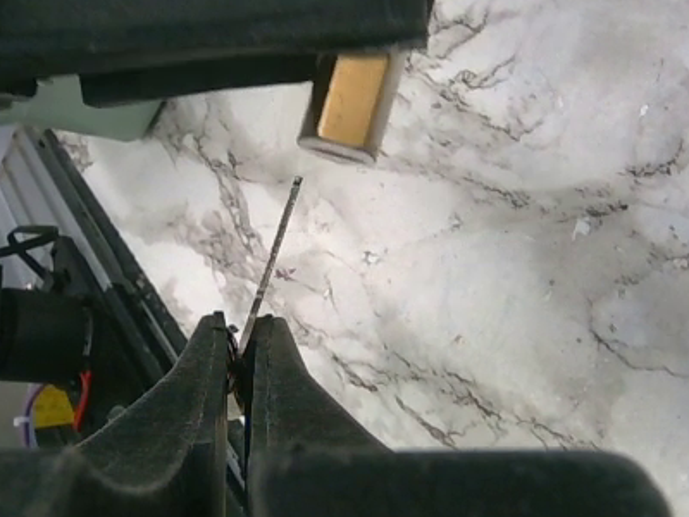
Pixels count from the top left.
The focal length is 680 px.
> If I'm looking through this camera, how far away is the spot at pixel [128, 502], in centimetres?
Roughly 4.1 centimeters.
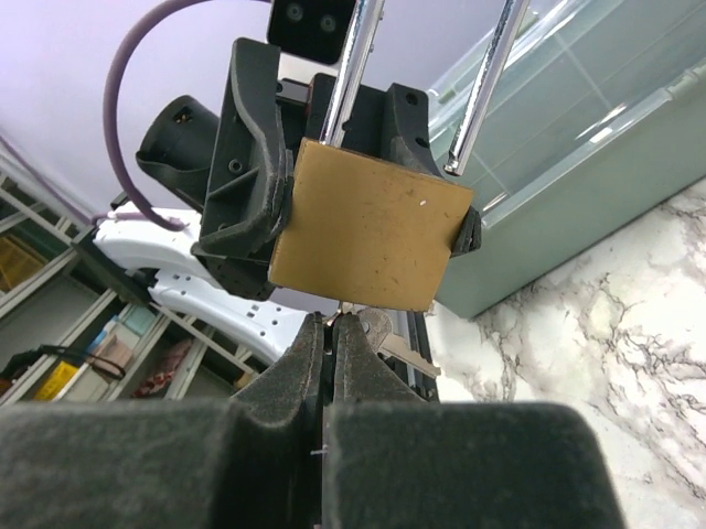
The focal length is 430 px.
> If I'm looking through this camera, how far away is the spot at pixel [414, 233], in centimetres?
Roughly 13.3 centimeters.
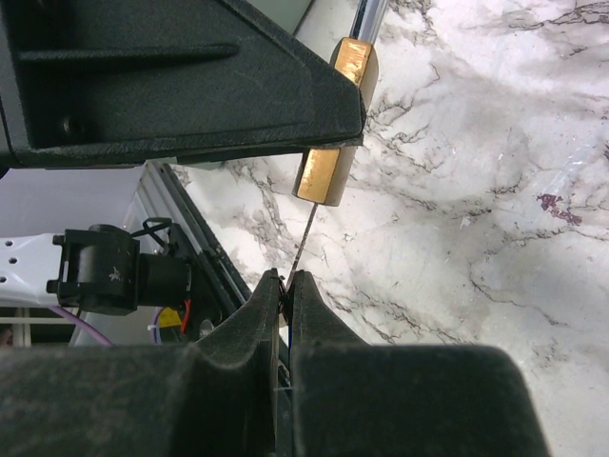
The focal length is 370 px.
> If I'm looking through this camera, how far away is the spot at pixel [27, 174], in centimetres?
Roughly 57.7 centimeters.
